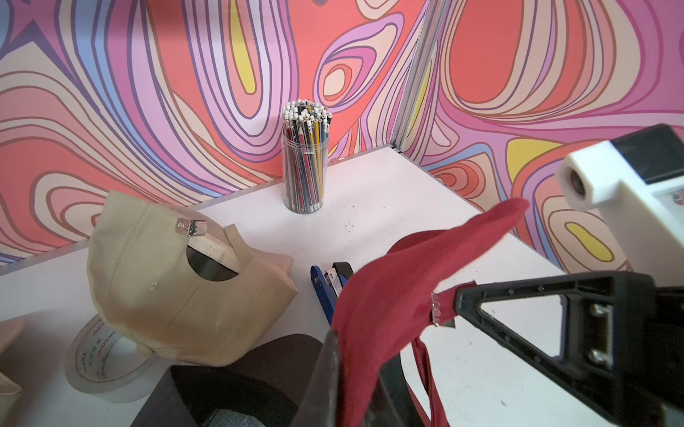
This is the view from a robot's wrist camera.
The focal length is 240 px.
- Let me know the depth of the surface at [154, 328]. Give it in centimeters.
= 24.2
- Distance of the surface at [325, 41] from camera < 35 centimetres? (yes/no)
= no
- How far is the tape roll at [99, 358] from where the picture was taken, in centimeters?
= 27.3
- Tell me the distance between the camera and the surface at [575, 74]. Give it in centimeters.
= 43.3
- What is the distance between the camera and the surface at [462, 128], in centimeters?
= 62.4
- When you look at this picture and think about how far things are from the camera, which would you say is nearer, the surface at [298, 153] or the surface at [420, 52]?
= surface at [298, 153]
